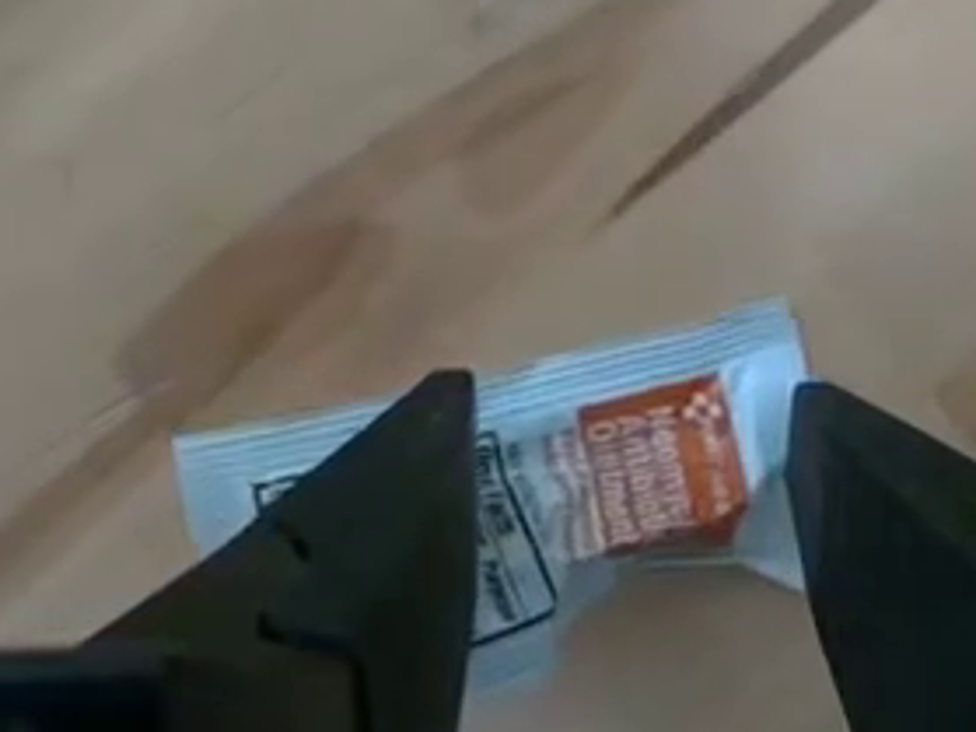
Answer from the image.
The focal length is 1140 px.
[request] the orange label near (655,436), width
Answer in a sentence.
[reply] A gripper closing on the orange label near (655,436) needs an opening of about 0.015 m.
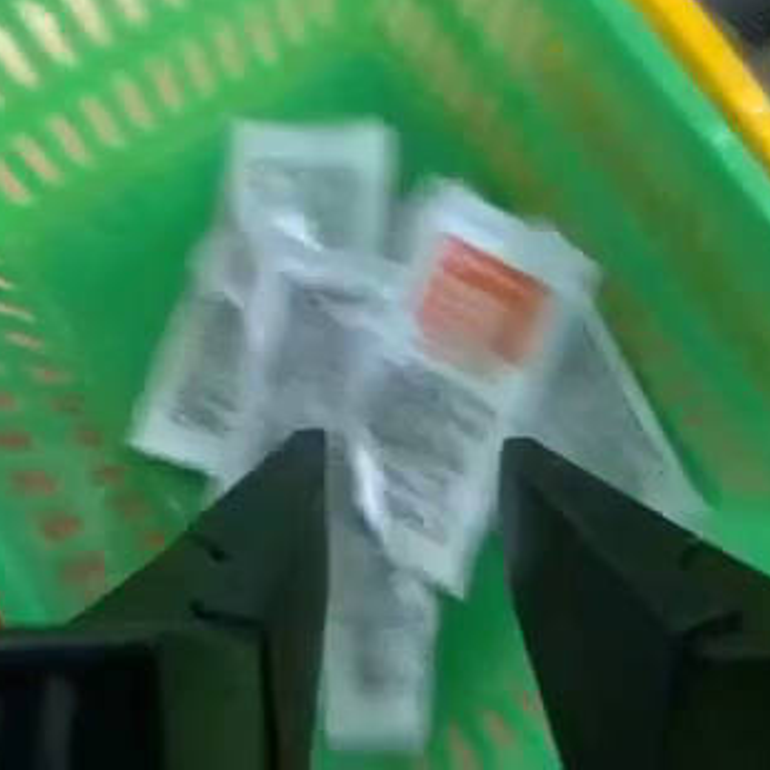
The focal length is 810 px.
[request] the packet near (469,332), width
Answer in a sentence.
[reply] A gripper closing on the packet near (469,332) needs an opening of about 0.028 m.
